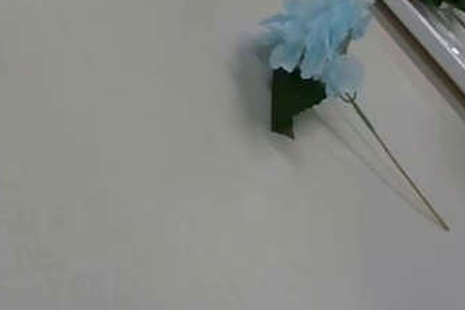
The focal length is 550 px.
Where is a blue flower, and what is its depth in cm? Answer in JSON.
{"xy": [320, 37], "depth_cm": 48.6}
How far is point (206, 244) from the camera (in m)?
0.401
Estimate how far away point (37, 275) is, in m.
0.329
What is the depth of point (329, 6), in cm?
50.8
